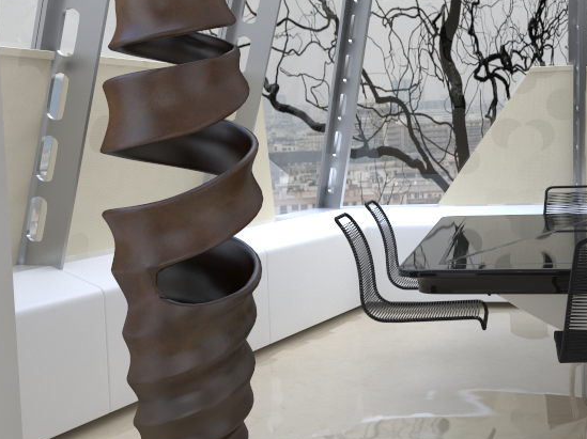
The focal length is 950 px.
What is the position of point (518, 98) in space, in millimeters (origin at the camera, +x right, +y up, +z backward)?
(1661, 894, -7004)

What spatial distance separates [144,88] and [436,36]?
183 inches

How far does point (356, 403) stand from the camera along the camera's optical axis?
15.1 ft

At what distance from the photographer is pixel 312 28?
666cm

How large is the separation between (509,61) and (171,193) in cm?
290

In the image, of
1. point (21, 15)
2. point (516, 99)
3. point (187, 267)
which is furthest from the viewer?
point (516, 99)

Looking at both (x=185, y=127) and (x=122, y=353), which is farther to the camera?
(x=122, y=353)

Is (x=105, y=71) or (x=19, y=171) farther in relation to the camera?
(x=105, y=71)

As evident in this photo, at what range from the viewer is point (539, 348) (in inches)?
220

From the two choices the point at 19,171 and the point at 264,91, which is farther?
the point at 264,91

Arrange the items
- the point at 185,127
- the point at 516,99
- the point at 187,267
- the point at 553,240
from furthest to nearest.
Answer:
the point at 516,99
the point at 553,240
the point at 187,267
the point at 185,127

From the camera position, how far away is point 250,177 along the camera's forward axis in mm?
2898

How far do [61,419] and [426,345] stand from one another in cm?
248

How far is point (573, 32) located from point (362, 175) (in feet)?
6.30

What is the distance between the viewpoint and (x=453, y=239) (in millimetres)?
4675

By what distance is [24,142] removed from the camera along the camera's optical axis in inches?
170

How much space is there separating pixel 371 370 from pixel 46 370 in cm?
192

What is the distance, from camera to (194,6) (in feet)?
9.02

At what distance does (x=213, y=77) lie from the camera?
109 inches

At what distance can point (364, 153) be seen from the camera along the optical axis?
748cm

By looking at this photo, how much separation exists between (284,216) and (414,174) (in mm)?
1191

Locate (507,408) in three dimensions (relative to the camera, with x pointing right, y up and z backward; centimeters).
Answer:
(99, -88, -440)

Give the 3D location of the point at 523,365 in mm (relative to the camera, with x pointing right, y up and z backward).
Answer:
(1259, -802, -5196)
